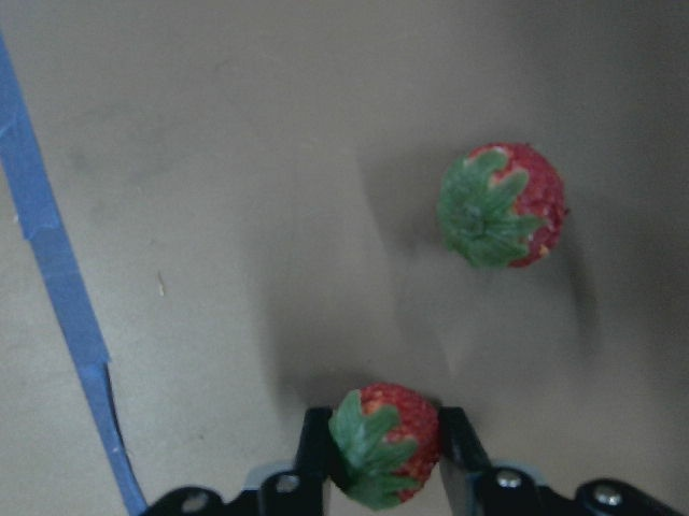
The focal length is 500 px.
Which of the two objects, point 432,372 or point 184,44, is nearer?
point 184,44

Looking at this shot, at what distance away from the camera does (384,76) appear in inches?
5.35

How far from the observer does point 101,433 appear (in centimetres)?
14.6

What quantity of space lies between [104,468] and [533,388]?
0.437 feet

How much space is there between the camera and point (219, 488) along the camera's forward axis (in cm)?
15.4

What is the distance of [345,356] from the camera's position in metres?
0.150

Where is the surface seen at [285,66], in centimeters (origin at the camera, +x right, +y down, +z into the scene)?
(-1.6, -5.2, 13.3)

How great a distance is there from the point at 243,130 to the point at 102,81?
3.8cm

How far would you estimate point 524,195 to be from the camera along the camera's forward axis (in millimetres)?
113

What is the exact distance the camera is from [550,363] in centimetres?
15.7

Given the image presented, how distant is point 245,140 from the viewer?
0.444 feet

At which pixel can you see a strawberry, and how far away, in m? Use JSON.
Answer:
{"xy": [385, 439], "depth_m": 0.126}

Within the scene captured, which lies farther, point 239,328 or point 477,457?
point 239,328

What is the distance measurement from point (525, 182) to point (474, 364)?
0.065 m

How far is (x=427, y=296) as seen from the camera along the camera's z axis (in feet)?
0.488

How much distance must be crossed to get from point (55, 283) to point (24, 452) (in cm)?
5.2

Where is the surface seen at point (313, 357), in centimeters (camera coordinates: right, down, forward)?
(-1.0, 2.9, 14.9)
